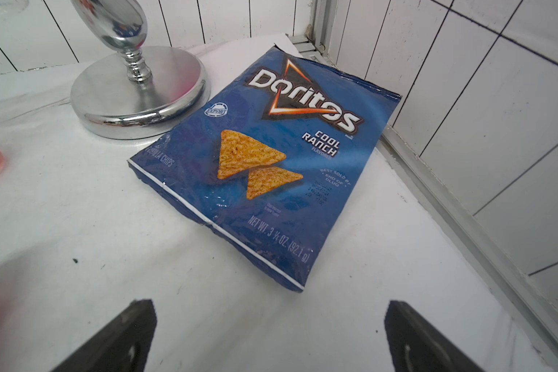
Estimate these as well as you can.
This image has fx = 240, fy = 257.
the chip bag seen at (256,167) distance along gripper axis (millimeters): 128
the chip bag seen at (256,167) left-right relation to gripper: left
